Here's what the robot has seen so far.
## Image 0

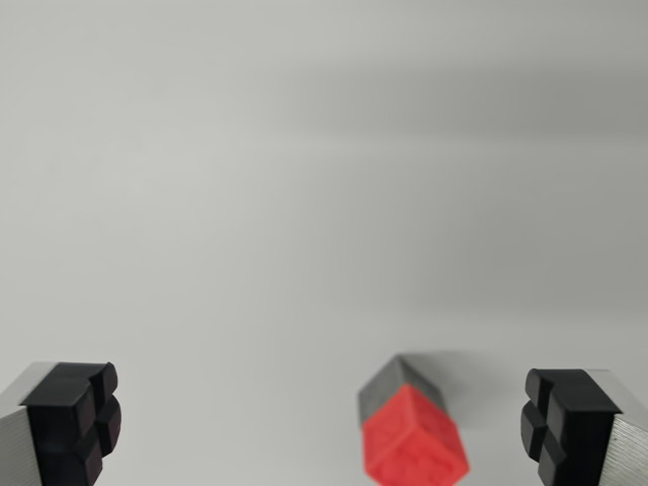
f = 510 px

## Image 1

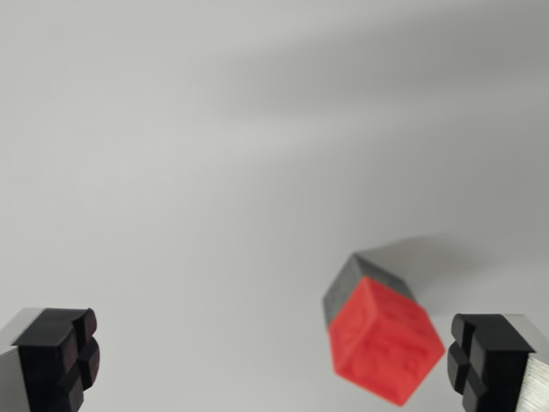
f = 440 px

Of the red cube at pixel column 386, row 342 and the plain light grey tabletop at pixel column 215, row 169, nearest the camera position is the red cube.
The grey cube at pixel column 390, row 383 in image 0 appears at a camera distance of forty-three centimetres.
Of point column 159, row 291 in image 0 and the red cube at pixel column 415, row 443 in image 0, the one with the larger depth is point column 159, row 291 in image 0.
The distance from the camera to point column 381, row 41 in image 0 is thirty-nine centimetres.
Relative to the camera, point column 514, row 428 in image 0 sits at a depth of forty-seven centimetres.
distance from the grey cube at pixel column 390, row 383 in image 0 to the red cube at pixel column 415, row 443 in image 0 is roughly seven centimetres
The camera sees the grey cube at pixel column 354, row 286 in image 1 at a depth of thirty-four centimetres.
